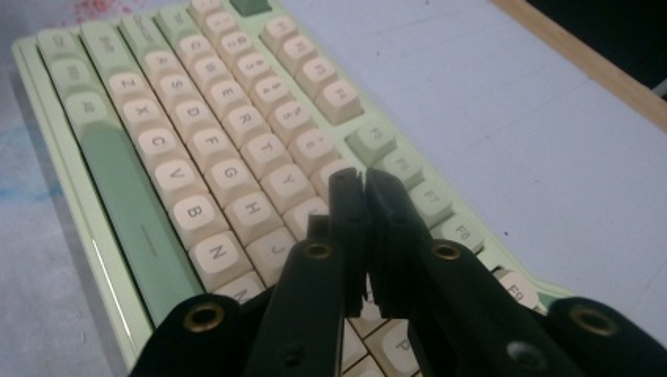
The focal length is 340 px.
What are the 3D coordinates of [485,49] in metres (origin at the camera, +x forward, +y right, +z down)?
(0.289, 0.129, -0.118)

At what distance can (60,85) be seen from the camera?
15.0cm

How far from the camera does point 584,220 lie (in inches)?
8.07

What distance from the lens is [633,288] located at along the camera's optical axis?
18.5 centimetres

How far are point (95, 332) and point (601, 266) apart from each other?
9.73 inches

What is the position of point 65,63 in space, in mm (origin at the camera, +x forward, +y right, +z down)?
(156, -123, -57)

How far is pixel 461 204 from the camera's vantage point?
14.4 cm

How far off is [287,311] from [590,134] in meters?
0.286

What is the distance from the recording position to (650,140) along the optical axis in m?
0.262

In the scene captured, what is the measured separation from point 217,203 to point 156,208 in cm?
2.2

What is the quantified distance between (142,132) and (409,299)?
0.416 feet

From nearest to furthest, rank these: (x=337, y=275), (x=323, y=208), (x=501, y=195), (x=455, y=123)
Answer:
1. (x=337, y=275)
2. (x=323, y=208)
3. (x=501, y=195)
4. (x=455, y=123)

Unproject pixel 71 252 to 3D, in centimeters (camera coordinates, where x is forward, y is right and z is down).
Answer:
(14.0, -10.8, 2.6)

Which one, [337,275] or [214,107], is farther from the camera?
[214,107]

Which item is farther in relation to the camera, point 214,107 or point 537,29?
point 537,29

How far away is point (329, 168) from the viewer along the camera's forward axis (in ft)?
0.477

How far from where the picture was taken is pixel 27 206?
0.146m

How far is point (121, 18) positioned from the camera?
179mm

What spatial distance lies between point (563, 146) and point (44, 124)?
302mm

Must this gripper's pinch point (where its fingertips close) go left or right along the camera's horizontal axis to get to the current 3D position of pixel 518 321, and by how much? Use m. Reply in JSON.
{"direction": "right", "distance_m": 0.020}

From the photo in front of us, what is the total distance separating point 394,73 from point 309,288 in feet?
0.711

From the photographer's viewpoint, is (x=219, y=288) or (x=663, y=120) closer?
(x=219, y=288)

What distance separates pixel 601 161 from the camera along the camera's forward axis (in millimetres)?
239

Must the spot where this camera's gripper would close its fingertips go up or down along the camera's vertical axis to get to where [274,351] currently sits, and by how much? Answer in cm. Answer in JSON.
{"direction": "down", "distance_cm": 1.7}

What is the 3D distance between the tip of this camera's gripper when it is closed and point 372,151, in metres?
0.047

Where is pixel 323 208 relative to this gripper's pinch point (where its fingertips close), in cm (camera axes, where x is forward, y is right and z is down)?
(2.5, -1.3, 0.1)

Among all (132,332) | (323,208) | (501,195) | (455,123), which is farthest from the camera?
(455,123)
